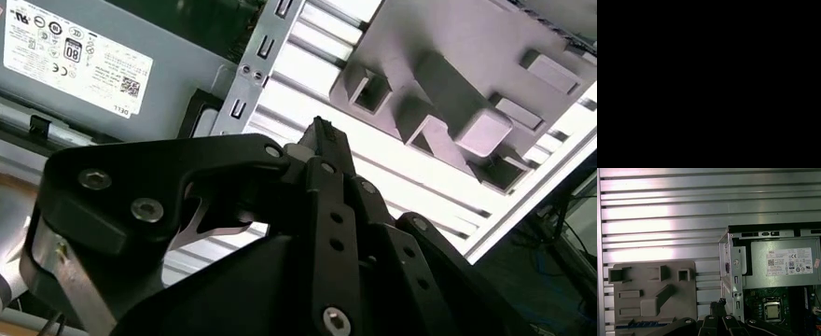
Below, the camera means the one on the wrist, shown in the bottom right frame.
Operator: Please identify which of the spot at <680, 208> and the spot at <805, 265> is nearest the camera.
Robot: spot at <805, 265>
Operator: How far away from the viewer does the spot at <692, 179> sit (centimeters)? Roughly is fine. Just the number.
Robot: 39
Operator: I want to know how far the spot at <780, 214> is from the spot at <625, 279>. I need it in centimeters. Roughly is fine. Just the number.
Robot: 46
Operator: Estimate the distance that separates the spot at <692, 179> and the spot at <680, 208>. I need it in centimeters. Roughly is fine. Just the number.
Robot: 9
